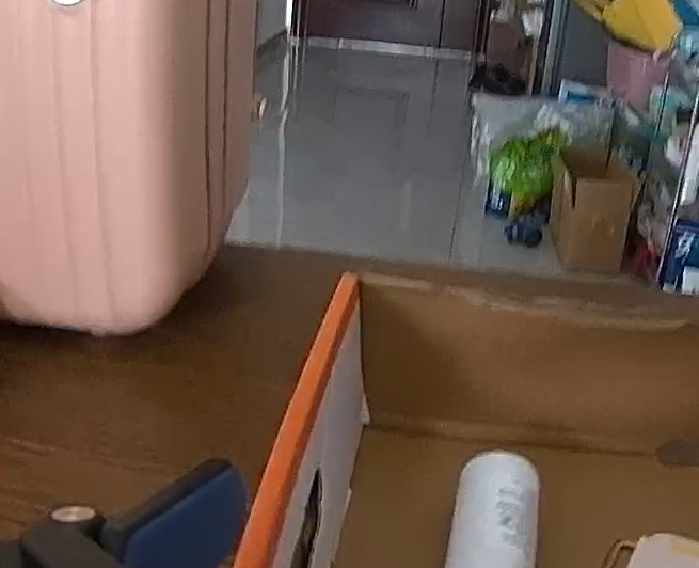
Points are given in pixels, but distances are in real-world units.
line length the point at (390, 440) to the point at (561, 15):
270.5 centimetres
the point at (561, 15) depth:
270.6 centimetres
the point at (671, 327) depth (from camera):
28.8 centimetres
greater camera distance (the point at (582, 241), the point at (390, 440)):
the point at (582, 241)
